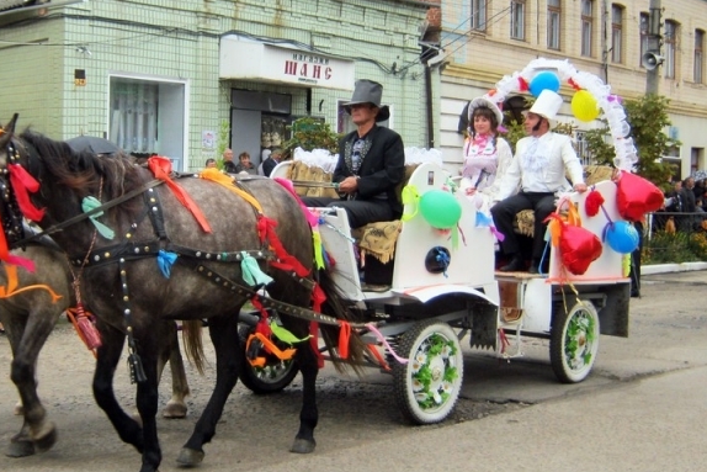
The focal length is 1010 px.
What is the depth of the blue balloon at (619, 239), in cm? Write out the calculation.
Edge pixels: (604, 237), (639, 237)
Actual span ≈ 30.8 cm
Apparent span = 639 − 604 = 35 px
Distance = focal length × actual span / apparent span = 1010 × 30.8 / 35 = 888.8 cm
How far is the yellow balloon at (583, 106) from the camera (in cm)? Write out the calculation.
Edge pixels: (585, 89), (585, 122)
Actual span ≈ 29.0 cm
Apparent span = 122 − 89 = 33 px
Distance = focal length × actual span / apparent span = 1010 × 29.0 / 33 = 887.6 cm
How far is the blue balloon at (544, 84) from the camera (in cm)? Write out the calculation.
Edge pixels: (528, 84), (560, 84)
Actual span ≈ 28.7 cm
Apparent span = 560 − 528 = 32 px
Distance = focal length × actual span / apparent span = 1010 × 28.7 / 32 = 905.8 cm
